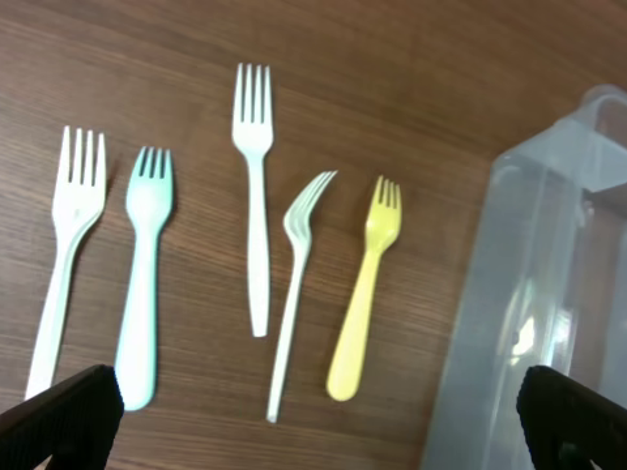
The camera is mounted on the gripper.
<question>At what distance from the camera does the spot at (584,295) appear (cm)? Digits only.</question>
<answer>35.9</answer>
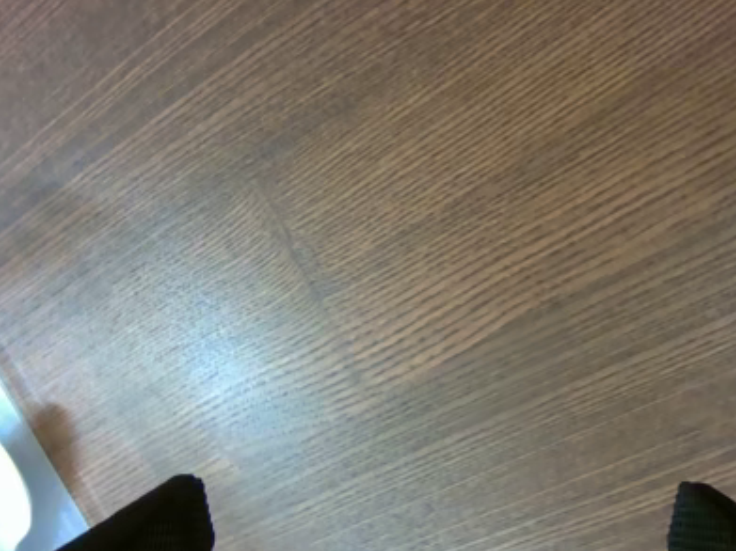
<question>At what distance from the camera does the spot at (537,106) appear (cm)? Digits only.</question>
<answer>21.3</answer>
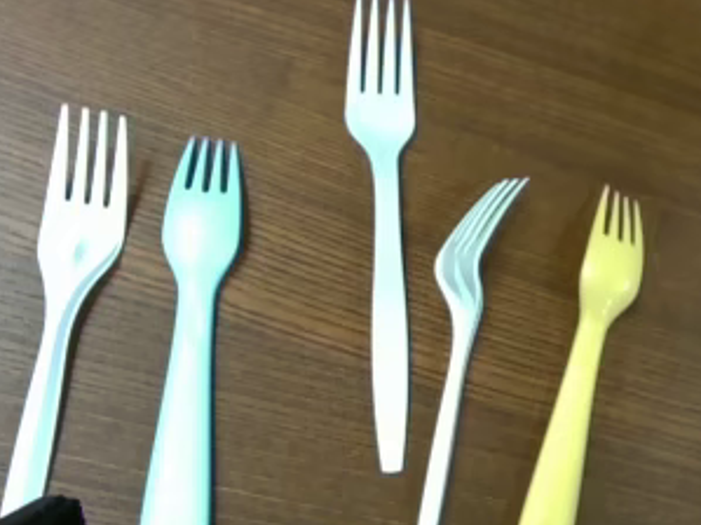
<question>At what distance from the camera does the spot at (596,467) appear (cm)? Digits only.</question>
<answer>28.7</answer>
